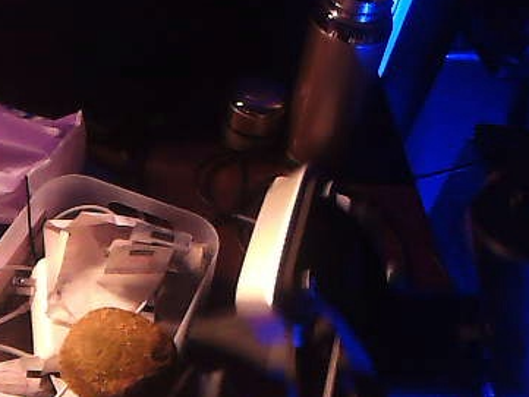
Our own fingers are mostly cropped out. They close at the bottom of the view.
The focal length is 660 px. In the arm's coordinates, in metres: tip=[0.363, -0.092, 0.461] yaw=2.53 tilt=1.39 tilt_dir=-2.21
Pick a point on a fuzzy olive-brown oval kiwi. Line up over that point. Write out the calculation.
Fuzzy olive-brown oval kiwi: pixel (113, 356)
Going straight down, the gripper lands: below the picture
Error right in the picture ≈ -0.052 m
Error up in the picture ≈ 0.165 m
Picture right, in the arm's axes = (cos(yaw), sin(yaw)) = (cos(2.53), sin(2.53)) = (-0.819, 0.574)
Picture up, in the arm's axes = (-sin(yaw), cos(yaw)) = (-0.574, -0.819)
Move = error right × picture right + error up × picture up = -0.052 × (-0.819, 0.574) + 0.165 × (-0.574, -0.819) = (-0.052, -0.165) m
New position = tip + move = (0.363, -0.092) + (-0.052, -0.165) = (0.311, -0.257) m
Distance to move = √((-0.052)² + (-0.165)²) = 0.173 m
Lined up to begin with (within 0.02 m)? 0.173 ≥ 0.02, so no
